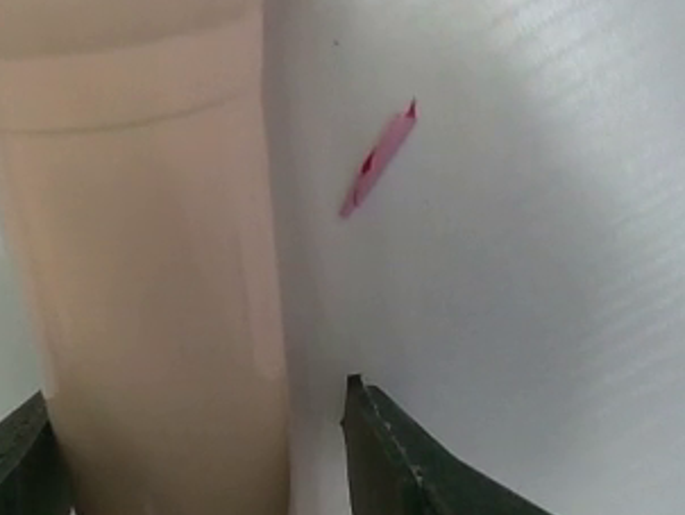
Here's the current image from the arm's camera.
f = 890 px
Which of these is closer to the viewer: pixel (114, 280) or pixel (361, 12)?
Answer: pixel (114, 280)
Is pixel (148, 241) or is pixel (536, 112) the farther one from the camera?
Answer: pixel (536, 112)
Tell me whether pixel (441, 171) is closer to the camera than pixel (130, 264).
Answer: no
